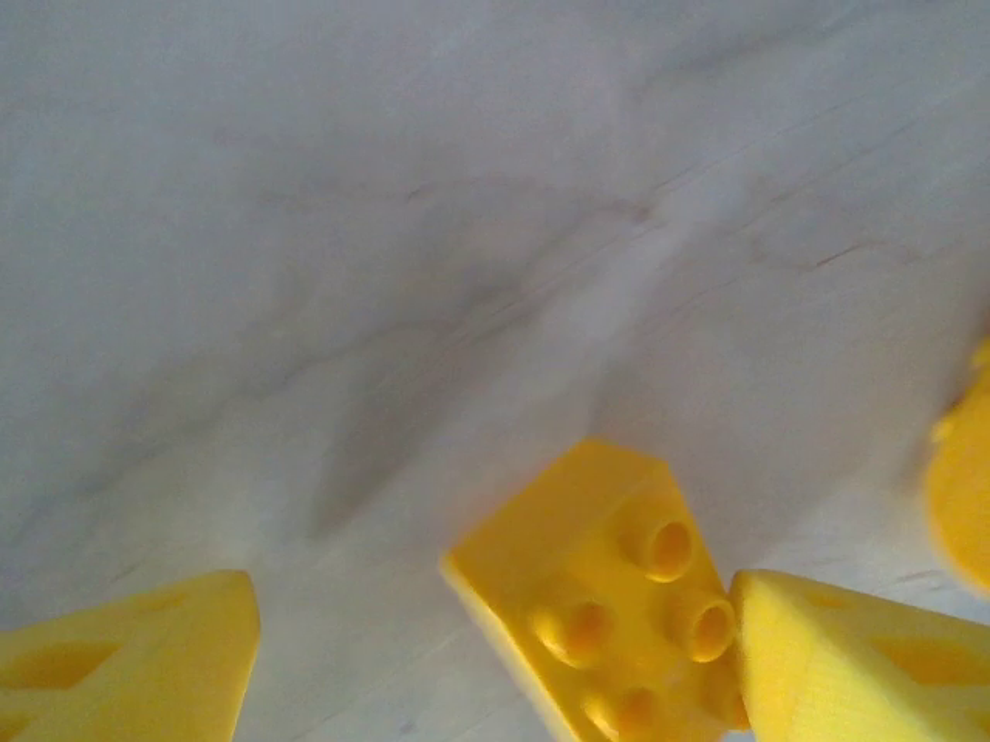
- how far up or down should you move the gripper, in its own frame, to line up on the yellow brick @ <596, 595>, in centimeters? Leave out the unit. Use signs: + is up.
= 1.2
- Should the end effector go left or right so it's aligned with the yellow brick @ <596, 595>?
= right
